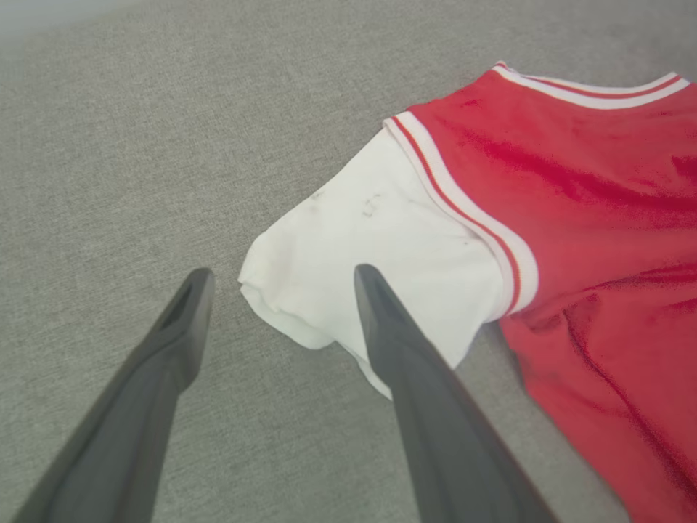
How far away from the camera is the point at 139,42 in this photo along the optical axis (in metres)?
0.230

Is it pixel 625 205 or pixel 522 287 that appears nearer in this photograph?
pixel 522 287

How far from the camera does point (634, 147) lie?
22.0cm

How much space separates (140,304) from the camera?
0.550 ft

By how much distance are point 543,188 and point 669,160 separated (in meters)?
0.072

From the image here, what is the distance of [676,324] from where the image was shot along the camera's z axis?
21.2cm

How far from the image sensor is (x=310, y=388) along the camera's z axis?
171mm

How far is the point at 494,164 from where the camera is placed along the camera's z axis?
211 millimetres

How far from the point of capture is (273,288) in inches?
6.98

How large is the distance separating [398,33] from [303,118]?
0.350ft

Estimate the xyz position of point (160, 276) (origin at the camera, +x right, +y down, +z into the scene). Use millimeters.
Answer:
(-97, 8, 173)

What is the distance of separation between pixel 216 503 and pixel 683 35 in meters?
0.473

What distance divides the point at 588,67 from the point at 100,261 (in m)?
0.348

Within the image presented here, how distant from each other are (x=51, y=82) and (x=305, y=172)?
18.9cm

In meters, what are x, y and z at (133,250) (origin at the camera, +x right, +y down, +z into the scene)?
(-0.114, -0.005, 0.175)

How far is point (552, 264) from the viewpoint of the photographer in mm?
177

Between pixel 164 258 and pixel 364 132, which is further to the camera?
pixel 364 132

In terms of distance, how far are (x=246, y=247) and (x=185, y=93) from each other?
0.117m

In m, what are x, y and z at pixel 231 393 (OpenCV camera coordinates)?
(-0.055, 0.062, 0.164)

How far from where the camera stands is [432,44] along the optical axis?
25.5 cm

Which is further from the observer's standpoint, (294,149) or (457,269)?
(294,149)
